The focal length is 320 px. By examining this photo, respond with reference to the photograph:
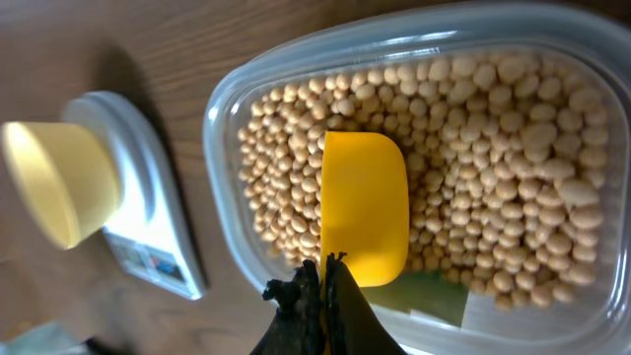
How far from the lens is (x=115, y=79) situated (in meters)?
0.312

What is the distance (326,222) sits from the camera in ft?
0.366

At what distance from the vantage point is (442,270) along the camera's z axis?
0.139 metres

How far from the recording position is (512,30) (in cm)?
8.0

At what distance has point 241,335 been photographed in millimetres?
336

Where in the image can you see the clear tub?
(226, 128)

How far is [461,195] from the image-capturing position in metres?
0.122

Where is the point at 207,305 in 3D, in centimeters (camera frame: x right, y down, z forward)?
(-11.7, 14.4, 35.5)

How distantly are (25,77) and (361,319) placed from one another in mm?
574

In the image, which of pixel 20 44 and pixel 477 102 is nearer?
pixel 477 102

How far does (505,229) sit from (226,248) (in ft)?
0.802

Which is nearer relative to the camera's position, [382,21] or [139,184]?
[382,21]

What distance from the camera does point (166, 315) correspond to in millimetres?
429

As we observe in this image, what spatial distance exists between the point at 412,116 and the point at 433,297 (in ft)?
0.245

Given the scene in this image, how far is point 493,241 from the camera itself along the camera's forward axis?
0.119 m

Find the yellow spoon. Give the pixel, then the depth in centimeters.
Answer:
[364,206], 11.3 centimeters

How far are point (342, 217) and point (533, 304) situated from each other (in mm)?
73

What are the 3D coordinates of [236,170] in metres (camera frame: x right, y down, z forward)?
(-0.038, -0.003, 0.159)

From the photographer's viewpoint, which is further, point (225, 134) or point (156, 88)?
point (156, 88)
